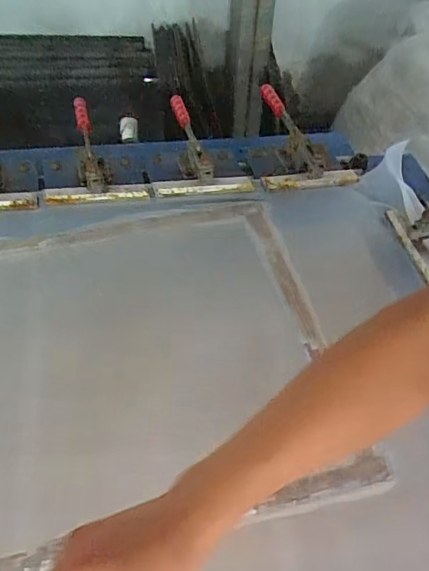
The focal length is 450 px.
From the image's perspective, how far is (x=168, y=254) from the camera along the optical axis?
2.028 ft

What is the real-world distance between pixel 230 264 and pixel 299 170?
0.23m

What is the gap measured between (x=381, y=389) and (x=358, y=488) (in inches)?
6.94

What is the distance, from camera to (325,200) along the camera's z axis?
0.69 meters

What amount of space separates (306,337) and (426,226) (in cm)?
22.8

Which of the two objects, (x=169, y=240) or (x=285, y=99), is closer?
(x=169, y=240)

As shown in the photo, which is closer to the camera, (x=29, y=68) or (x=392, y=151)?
(x=392, y=151)

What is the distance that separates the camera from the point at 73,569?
0.27m

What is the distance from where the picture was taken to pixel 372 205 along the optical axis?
68.7 centimetres

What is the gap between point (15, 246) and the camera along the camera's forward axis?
1.970ft

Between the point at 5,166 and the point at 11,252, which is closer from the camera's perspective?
the point at 11,252

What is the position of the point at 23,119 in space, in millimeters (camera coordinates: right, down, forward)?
(-627, -544, 1492)

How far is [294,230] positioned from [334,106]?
185.7cm

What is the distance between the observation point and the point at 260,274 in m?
0.59

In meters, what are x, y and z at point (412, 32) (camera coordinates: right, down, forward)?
(0.716, -0.915, 1.634)

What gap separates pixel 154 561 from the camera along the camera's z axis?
0.911 feet

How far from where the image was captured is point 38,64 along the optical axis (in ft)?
4.63

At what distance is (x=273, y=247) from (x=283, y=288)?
0.08 meters

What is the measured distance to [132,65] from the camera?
4.575 feet

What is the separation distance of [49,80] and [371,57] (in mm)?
1382

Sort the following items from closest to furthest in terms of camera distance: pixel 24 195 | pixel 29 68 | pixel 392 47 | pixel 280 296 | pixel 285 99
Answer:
pixel 280 296, pixel 24 195, pixel 29 68, pixel 392 47, pixel 285 99

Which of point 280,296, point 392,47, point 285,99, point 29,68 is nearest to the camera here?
point 280,296

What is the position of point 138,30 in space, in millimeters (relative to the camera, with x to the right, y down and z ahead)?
(-241, -807, 1431)
